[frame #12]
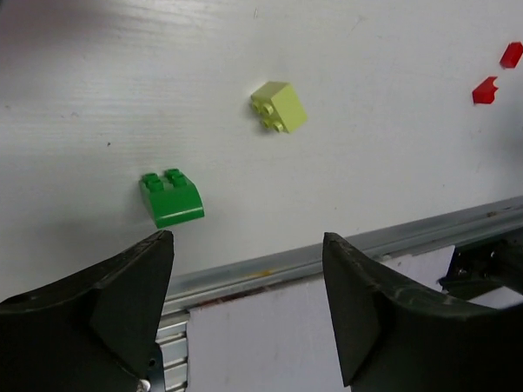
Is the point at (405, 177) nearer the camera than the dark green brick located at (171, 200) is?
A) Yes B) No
B) No

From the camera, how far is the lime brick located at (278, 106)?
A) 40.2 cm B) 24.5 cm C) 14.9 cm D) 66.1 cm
B) 24.5 cm

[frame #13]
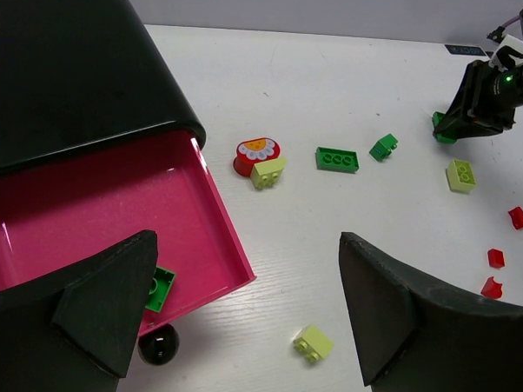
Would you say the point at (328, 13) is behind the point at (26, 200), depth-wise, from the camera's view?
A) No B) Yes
B) Yes

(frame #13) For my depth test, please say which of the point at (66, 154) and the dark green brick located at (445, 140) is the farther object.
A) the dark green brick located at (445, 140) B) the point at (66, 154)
A) the dark green brick located at (445, 140)

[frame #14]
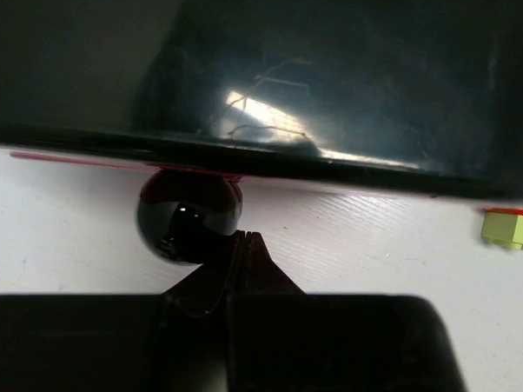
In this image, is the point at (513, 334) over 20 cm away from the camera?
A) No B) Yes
B) Yes

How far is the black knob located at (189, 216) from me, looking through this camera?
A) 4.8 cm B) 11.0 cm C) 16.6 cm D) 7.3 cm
B) 11.0 cm

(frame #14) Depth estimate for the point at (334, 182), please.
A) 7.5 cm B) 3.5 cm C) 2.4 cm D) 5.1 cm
A) 7.5 cm

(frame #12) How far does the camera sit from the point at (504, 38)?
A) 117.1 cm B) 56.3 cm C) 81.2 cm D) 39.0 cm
D) 39.0 cm

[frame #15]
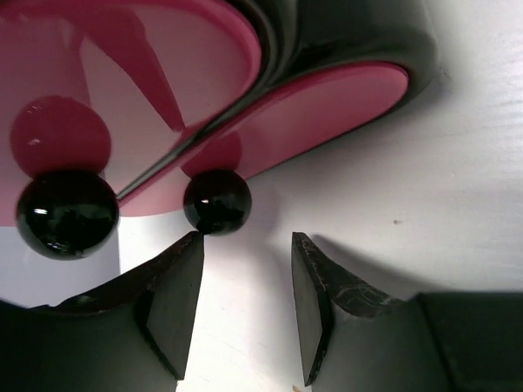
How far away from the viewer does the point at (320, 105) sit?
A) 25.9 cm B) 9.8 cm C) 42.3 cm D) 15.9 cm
B) 9.8 cm

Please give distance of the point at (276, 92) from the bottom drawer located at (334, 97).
1.8 cm.

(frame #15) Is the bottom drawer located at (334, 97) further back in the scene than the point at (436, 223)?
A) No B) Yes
A) No

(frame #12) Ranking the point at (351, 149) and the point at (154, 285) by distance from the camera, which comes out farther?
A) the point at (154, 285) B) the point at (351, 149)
B) the point at (351, 149)

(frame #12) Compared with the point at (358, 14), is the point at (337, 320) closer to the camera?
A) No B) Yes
B) Yes

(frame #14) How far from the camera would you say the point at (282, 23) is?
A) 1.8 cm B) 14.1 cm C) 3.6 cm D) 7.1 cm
D) 7.1 cm

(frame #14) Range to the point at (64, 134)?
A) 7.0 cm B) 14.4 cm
A) 7.0 cm

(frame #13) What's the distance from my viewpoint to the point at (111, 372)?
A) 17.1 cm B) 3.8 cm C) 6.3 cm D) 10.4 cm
D) 10.4 cm

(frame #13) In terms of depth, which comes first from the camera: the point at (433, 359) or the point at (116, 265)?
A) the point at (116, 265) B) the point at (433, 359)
B) the point at (433, 359)

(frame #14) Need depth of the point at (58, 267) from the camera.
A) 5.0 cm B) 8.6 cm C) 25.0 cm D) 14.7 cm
C) 25.0 cm

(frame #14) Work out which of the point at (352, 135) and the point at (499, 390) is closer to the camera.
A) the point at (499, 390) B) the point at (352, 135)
B) the point at (352, 135)

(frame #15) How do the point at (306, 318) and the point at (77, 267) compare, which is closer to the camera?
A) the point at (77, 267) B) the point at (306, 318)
B) the point at (306, 318)

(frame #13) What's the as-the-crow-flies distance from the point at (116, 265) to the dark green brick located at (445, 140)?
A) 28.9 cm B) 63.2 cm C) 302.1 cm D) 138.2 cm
B) 63.2 cm

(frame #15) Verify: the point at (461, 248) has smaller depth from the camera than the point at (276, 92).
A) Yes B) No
B) No

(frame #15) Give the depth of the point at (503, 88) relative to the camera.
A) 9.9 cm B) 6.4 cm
A) 9.9 cm

